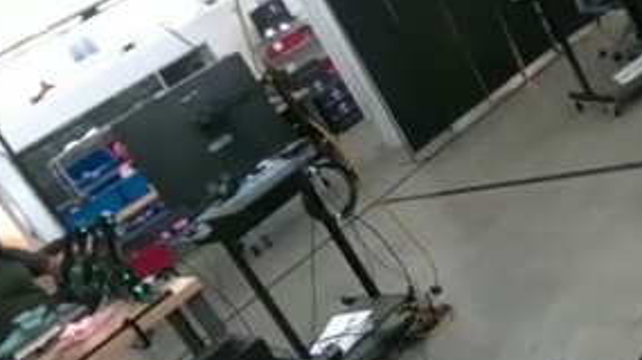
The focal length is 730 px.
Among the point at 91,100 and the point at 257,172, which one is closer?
the point at 257,172

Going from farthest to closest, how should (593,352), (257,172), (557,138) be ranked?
(557,138) → (257,172) → (593,352)

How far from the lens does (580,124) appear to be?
4.527 metres

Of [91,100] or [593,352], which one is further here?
[91,100]

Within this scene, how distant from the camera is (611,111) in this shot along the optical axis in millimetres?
4424

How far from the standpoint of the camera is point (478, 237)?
3888mm

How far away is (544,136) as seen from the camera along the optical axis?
15.547 ft

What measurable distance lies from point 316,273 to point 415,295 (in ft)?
3.693

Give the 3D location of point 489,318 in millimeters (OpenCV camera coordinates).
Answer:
(726, 593, 3045)

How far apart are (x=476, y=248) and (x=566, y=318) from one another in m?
1.102

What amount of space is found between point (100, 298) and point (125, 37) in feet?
7.944

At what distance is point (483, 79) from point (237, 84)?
2.752 m

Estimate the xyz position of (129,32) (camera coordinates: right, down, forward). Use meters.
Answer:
(-1.277, -0.975, 5.148)

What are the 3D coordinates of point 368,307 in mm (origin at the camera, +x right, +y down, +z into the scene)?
(240, 639, 3601)

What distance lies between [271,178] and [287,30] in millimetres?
2726

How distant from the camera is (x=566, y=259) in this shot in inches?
122.99

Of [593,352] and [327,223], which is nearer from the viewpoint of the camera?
[593,352]

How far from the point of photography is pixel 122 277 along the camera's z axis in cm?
321.3

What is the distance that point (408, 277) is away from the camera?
378.1 cm

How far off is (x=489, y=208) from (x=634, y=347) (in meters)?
1.880

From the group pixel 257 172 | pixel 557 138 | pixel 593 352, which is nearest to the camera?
pixel 593 352

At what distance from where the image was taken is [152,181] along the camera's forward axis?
313.5 centimetres

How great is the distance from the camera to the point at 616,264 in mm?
2847
